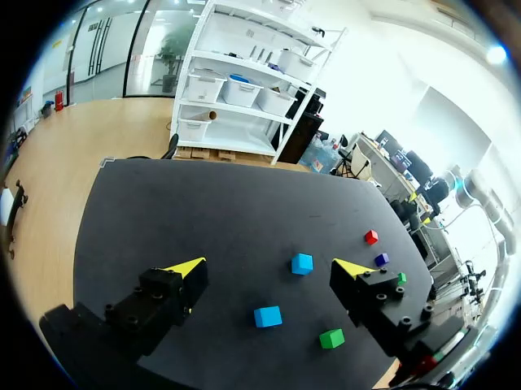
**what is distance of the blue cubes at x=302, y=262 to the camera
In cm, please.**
It's about 29.4 centimeters away.

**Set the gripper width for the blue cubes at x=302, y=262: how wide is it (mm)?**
My estimate is 40 millimeters.

